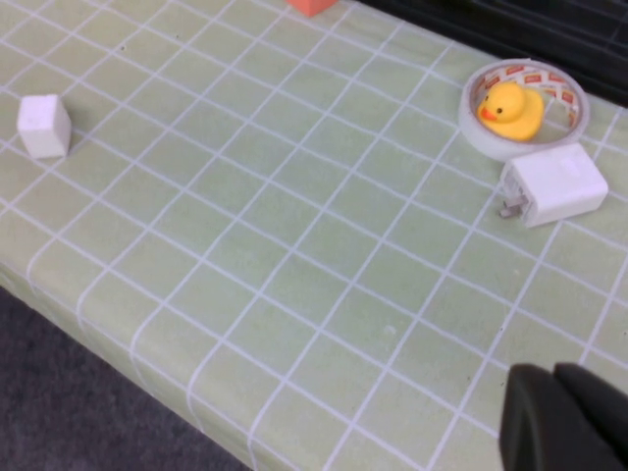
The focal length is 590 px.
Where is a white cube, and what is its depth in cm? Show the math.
Location: (43, 126)
Edges: (44, 95), (44, 158)
Size in the image = 158 - 95 = 63 px
True size: about 4.6 cm
Depth = focal length * true size / size in the image = 590 * 4.6 / 63 = 43.1 cm
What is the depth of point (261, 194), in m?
0.43
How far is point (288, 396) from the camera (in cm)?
35.9
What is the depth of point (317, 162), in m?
0.45
